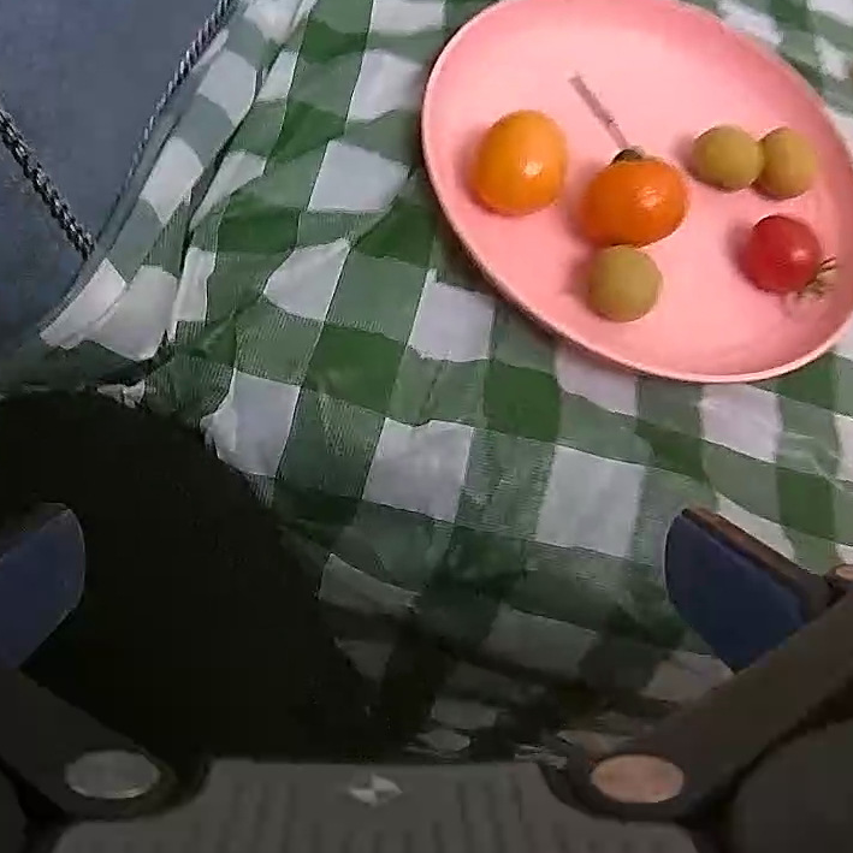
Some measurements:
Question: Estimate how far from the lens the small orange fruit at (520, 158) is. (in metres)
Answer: 0.331 metres

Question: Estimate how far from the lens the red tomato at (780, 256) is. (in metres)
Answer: 0.335 metres

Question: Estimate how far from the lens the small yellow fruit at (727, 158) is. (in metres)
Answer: 0.359 metres

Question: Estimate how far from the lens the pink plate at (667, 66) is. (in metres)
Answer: 0.398 metres

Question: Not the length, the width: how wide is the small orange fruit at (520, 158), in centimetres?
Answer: 3.5 centimetres

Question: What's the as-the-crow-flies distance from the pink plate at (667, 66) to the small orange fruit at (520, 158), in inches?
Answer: 4.7 inches

